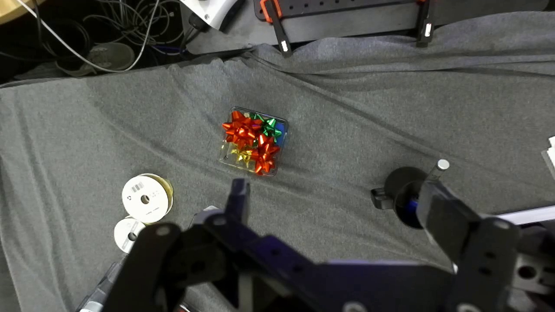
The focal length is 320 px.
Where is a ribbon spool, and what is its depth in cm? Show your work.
Position in the image: (147, 193)
Edge pixels: (124, 186), (170, 209)
Apparent size = √((170 - 124)² + (209 - 186)²) = 51 px
Actual size ≈ 11.2 cm
Depth = focal length × actual size / apparent size = 320 × 11.2 / 51 = 70.3 cm
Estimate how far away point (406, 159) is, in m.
0.592
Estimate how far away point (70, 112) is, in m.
0.692
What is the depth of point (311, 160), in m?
0.621
